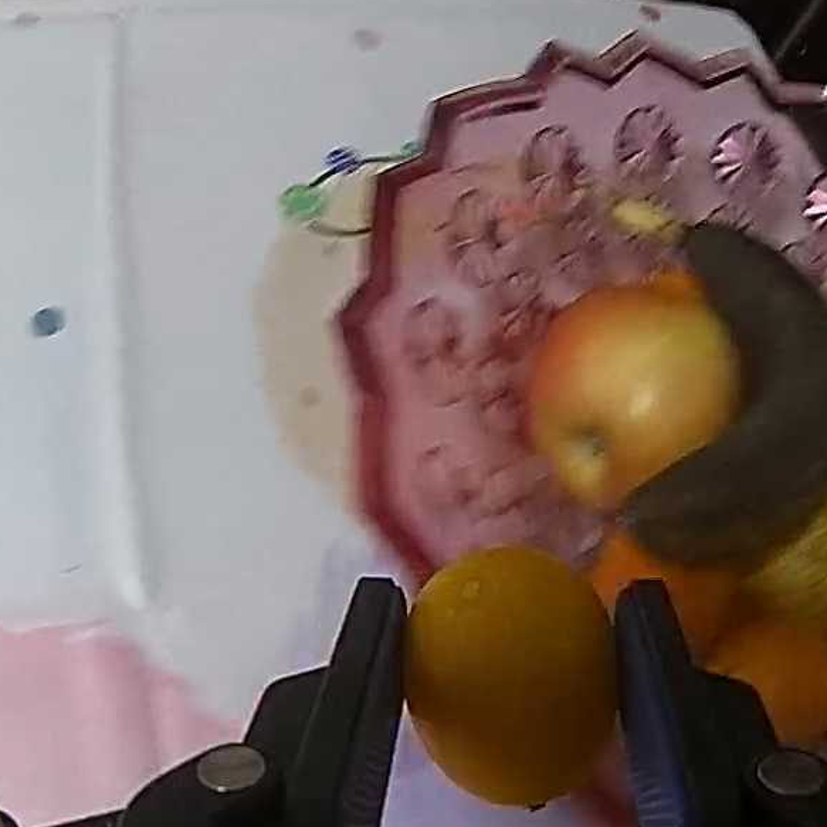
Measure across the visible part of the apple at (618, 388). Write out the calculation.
Actual span: about 6.3 cm
Edge pixels: (535, 446), (718, 319)
Apparent span = sqrt((718 - 535)^2 + (446 - 319)^2) = 223 px
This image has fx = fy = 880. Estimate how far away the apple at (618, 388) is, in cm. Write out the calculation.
Distance = focal length * actual span / apparent span = 880 * 6.3 / 223 = 24.9 cm
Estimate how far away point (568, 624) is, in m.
0.11
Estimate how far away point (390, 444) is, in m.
0.20
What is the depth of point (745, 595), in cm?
22.8
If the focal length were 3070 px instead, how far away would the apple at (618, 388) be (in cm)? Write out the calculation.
Distance = focal length * actual span / apparent span = 3070 * 6.3 / 223 = 86.7 cm
